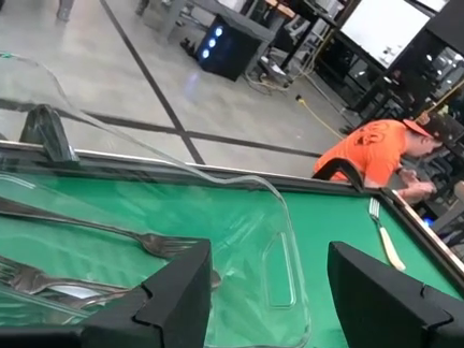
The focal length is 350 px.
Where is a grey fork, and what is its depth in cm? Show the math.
Pixel: (16, 274)
Opposite edges: (24, 292), (32, 266)
Size in pixels = √((32 - 24)² + (292 - 266)²) = 27 px
Actual size ≈ 2.0 cm
Distance = focal length · actual size / size in pixels = 350 · 2.0 / 27 = 25.9 cm
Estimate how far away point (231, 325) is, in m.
0.32
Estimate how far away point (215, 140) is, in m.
2.44
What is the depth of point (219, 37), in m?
3.15
